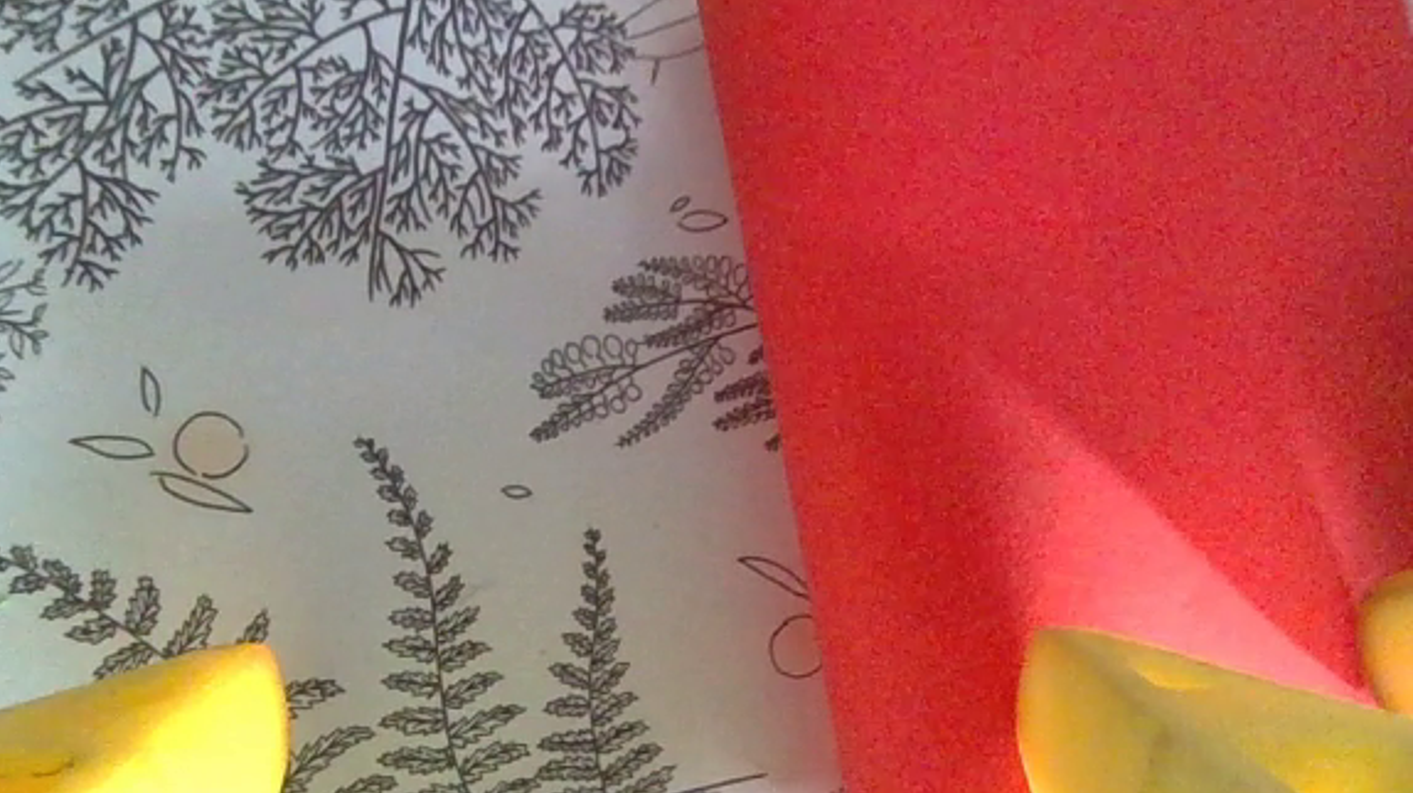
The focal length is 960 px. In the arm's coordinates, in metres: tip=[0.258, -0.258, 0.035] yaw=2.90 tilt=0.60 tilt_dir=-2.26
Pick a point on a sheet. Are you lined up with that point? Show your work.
Sheet: pixel (294, 284)
Where the gripper would land if it went straight down: (602, 640)
Offset right in the image: about -0.035 m
Offset up in the image: about 0.042 m
Image right, in the arm's axes = (cos(yaw), sin(yaw)) = (cos(2.90), sin(2.90)) = (-0.971, 0.239)
Image up, in the arm's axes = (-sin(yaw), cos(yaw)) = (-0.239, -0.971)
Move = offset right * image right + offset up * image up = -0.035 * (-0.971, 0.239) + 0.042 * (-0.239, -0.971) = (0.024, -0.049) m
Target = tip + move = (0.258, -0.258) + (0.024, -0.049) = (0.282, -0.307) m
Length of the move = sqrt(0.024^2 + (-0.049)^2) = 0.055 m
Lined up (within 0.02 m)? 0.055 >= 0.02, so no
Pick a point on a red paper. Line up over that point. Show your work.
Red paper: pixel (1072, 119)
Where the gripper would land if it went straight down: (602, 640)
Offset right in the image: about 0.047 m
Offset up in the image: about 0.058 m
Image right, in the arm's axes = (cos(yaw), sin(yaw)) = (cos(2.90), sin(2.90)) = (-0.971, 0.239)
Image up, in the arm's axes = (-sin(yaw), cos(yaw)) = (-0.239, -0.971)
Move = offset right * image right + offset up * image up = 0.047 * (-0.971, 0.239) + 0.058 * (-0.239, -0.971) = (-0.059, -0.045) m
Target = tip + move = (0.258, -0.258) + (-0.059, -0.045) = (0.199, -0.303) m
Length of the move = sqrt((-0.059)^2 + (-0.045)^2) = 0.074 m
Lined up before the move (within 0.02 m)? 0.074 >= 0.02, so no
